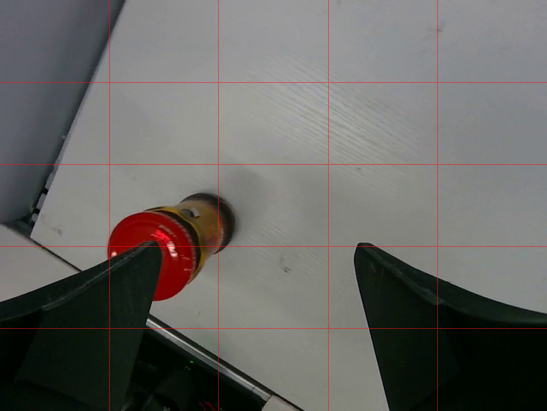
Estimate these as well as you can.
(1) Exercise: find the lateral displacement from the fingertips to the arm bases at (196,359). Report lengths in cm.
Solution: 8.3cm left
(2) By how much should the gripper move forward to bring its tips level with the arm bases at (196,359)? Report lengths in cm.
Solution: 3.2cm
